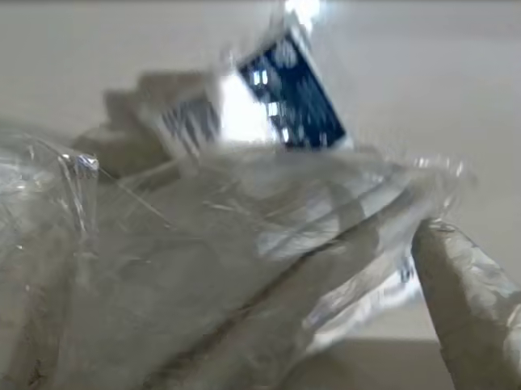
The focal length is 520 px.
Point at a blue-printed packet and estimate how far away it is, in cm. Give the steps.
Location: (262, 102)
Opposite edges: (140, 113), (322, 69)
Size in the image = √((322 − 140)² + (113 − 69)²) = 187 px
True size ≈ 11.6 cm
Distance from the camera = focal length × true size ÷ size in the image = 520 × 11.6 ÷ 187 = 32.3 cm
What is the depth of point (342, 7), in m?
0.301
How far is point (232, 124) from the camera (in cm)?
32.6
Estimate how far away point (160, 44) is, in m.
0.313
